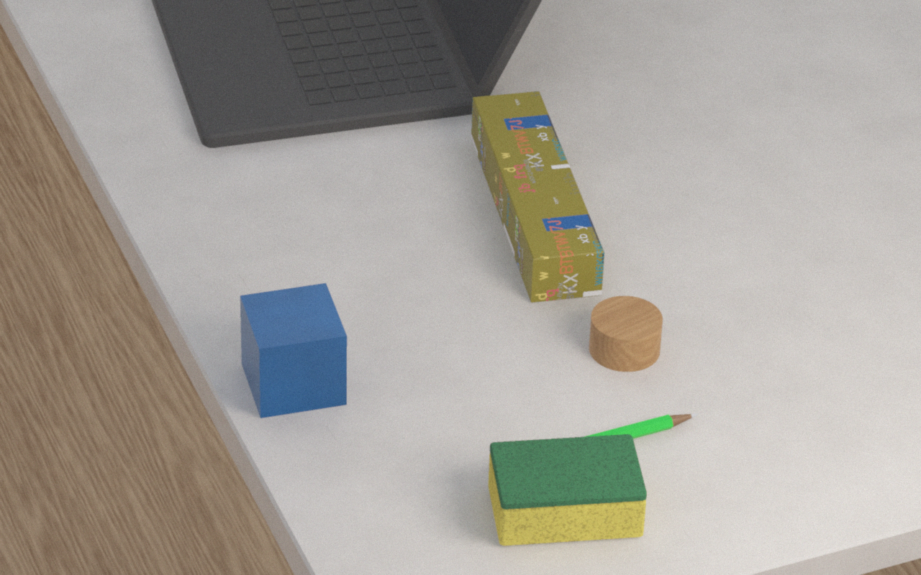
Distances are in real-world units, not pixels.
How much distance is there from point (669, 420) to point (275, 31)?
1.717ft

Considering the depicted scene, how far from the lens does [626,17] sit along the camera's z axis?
2.37m

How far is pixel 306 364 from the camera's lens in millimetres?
1960

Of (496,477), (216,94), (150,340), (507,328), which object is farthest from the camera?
(150,340)

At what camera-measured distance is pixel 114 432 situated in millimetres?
3323

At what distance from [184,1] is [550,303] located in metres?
0.45

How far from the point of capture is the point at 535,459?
189.5 cm

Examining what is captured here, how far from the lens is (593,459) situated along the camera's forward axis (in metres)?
1.90

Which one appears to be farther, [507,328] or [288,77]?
[288,77]

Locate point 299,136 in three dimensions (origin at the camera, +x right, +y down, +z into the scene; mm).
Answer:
(-117, -110, 2230)

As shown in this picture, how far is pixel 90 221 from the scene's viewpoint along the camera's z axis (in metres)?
3.63

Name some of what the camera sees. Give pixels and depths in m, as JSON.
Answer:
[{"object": "box", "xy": [537, 198], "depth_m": 2.113}, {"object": "sponge", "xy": [566, 489], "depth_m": 1.873}]

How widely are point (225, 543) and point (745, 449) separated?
4.280 feet

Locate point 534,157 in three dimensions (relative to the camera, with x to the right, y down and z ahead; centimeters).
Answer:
(5.2, -9.2, 215.2)

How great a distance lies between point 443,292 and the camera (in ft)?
6.85

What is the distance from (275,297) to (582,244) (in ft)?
0.73

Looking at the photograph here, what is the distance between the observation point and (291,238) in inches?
83.93

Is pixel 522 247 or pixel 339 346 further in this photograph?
pixel 522 247
